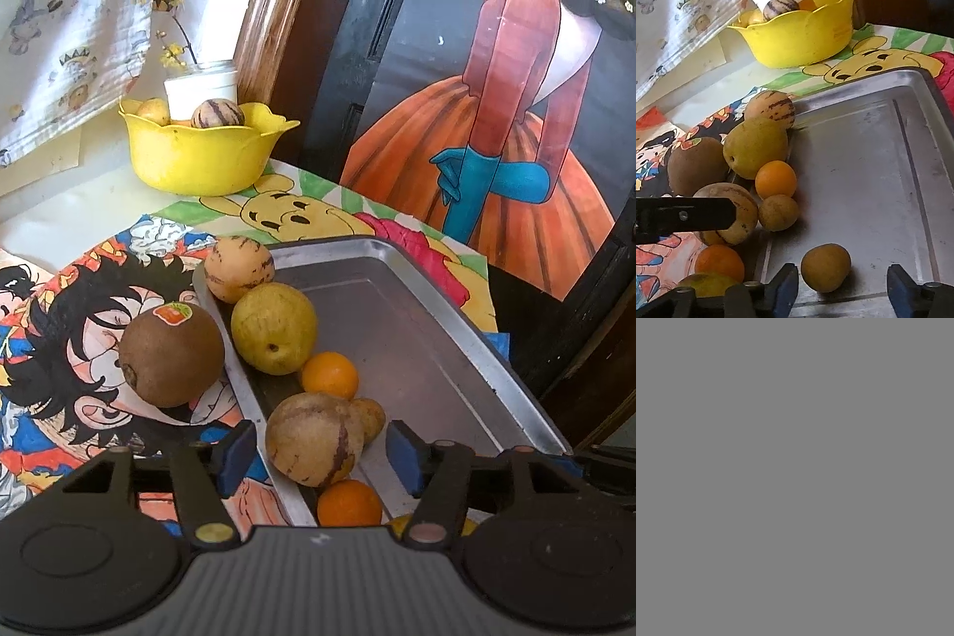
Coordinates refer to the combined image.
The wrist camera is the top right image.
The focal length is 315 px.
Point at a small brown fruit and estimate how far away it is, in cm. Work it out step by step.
Location: (825, 267)
Opposite edges: (819, 245), (834, 291)
Size in pixels = √((834 - 819)² + (291 - 245)²) = 48 px
Physical size ≈ 2.7 cm
Distance from the camera = focal length × physical size / size in pixels = 315 × 2.7 / 48 = 17.7 cm
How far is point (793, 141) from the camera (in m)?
0.31
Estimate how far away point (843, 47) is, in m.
0.45
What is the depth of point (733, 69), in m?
0.54
